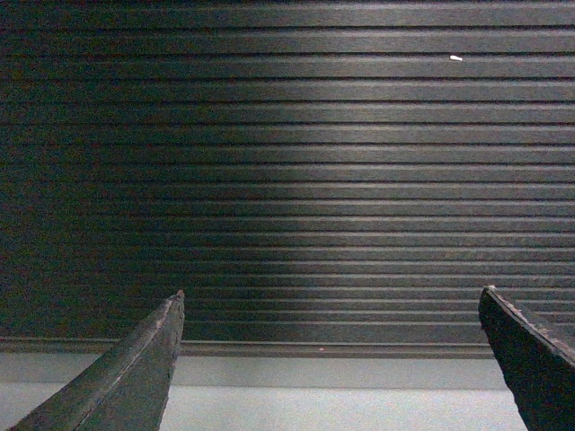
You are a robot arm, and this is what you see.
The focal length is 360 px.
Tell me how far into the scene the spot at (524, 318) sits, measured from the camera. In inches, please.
3.2 in
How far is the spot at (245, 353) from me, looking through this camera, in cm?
57.8 cm
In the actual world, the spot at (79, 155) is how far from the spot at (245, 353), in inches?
14.7 in
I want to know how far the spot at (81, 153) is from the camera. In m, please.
0.409 m
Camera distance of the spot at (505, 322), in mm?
86 mm
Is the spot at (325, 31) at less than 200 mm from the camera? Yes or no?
no
